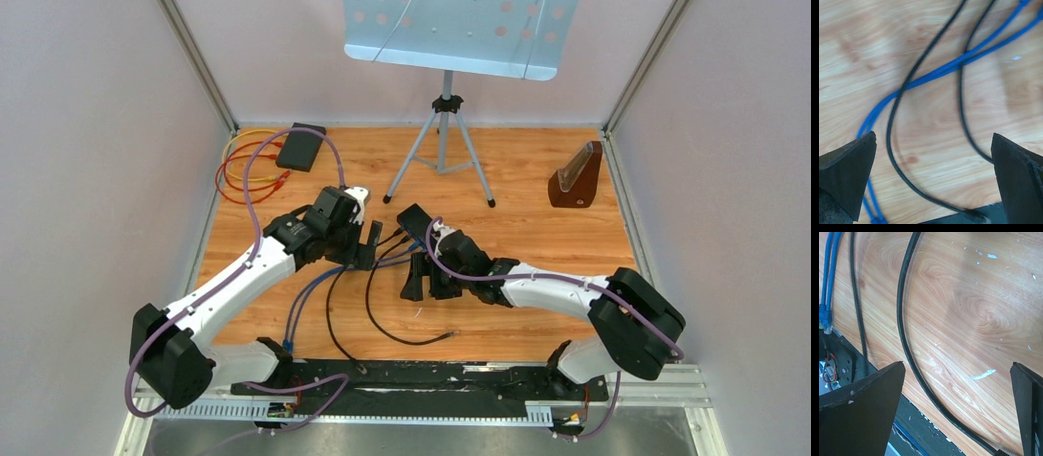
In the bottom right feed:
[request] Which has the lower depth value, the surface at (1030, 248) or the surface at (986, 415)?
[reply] surface at (1030, 248)
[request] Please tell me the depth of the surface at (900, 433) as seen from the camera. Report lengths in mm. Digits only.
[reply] 323
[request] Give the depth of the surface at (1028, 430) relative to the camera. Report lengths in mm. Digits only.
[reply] 99
